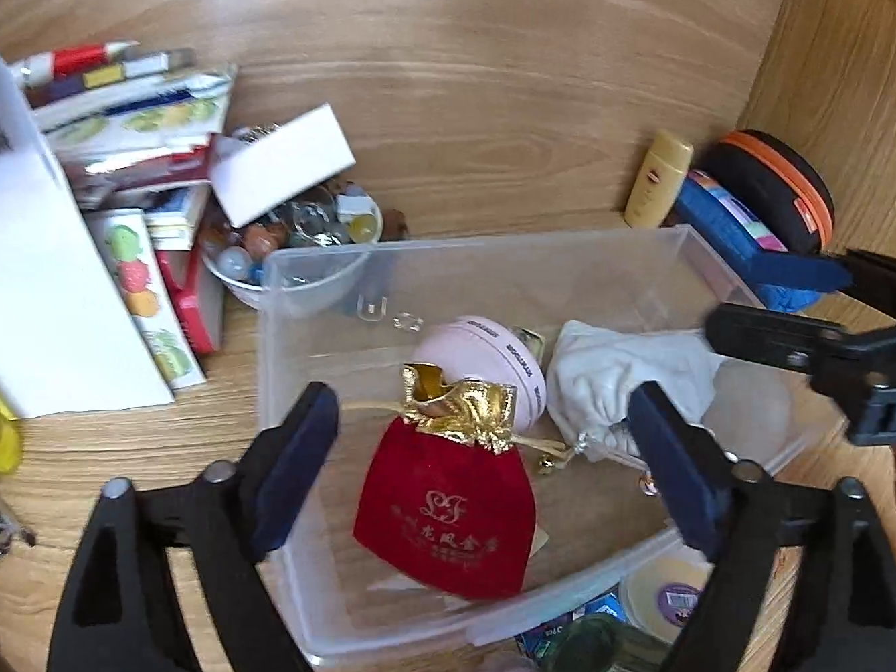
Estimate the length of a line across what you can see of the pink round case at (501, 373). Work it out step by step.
True span ~ 5.7 cm
Endpoints: (434, 330), (546, 402)
Span in pixels = sqrt((546 - 434)**2 + (402 - 330)**2) = 133 px
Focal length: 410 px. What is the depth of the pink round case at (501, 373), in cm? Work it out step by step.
Distance from the camera = focal length * true span / span in pixels = 410 * 5.7 / 133 = 17.6 cm
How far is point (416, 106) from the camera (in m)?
0.260
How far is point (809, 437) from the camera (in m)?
0.138
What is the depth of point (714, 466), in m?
0.068
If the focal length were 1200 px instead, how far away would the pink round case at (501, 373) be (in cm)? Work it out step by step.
Distance from the camera = focal length * true span / span in pixels = 1200 * 5.7 / 133 = 51.4 cm
